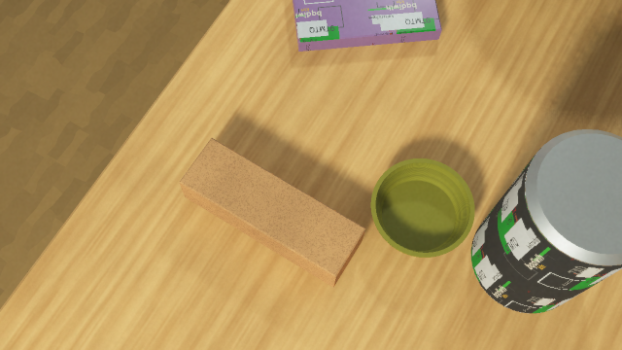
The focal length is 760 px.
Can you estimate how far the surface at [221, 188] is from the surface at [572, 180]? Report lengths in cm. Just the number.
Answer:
19.6
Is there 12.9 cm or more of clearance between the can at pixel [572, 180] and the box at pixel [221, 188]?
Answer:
Nope.
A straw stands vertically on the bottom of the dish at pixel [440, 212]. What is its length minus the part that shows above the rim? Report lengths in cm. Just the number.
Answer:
1.6
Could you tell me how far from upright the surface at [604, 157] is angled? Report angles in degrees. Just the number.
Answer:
90
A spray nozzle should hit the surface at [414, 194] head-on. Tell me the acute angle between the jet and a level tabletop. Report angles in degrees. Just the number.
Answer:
90
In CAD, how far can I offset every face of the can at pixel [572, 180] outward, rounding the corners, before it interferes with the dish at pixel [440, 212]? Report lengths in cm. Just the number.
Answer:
0.5
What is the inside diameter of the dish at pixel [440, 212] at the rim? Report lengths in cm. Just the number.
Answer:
5.6
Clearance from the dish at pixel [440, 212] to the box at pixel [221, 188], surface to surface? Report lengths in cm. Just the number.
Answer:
0.7
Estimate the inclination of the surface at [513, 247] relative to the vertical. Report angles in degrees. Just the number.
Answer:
0
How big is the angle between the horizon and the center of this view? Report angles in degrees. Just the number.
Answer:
69
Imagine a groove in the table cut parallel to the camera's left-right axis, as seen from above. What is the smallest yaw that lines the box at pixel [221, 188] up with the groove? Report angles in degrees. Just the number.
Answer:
32
